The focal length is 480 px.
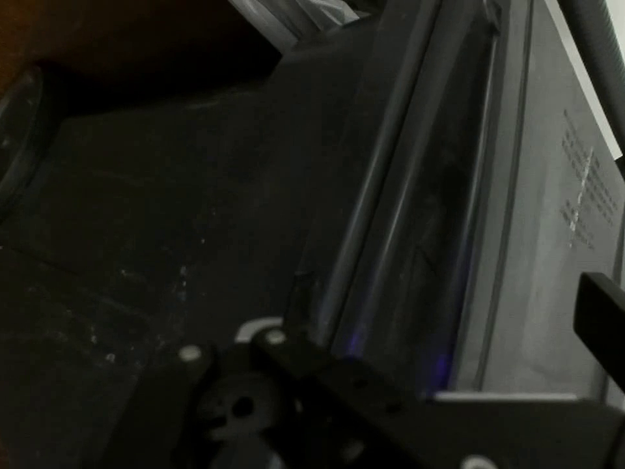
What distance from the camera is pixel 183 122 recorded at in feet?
1.31

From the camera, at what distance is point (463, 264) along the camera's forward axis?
224 millimetres

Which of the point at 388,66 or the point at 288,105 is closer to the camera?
the point at 388,66

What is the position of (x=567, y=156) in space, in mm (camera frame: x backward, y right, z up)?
(-322, 180, 55)

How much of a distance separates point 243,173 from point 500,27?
0.569 feet

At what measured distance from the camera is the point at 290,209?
0.27 m

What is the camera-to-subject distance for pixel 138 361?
0.32 meters

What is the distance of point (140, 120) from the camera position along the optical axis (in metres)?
0.46

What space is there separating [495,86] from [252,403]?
19.8cm

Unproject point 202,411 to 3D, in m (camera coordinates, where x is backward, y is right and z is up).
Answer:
(-0.100, -0.022, -0.036)

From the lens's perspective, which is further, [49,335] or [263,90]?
[49,335]

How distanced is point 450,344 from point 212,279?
15.0 cm

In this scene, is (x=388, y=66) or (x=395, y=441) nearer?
(x=395, y=441)

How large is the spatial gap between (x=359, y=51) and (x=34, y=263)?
41.6 cm

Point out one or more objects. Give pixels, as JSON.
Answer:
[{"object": "grey-looking lid", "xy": [538, 280]}]

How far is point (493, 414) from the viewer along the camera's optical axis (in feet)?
0.29

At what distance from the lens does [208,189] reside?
0.34 m

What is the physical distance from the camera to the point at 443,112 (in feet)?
0.73
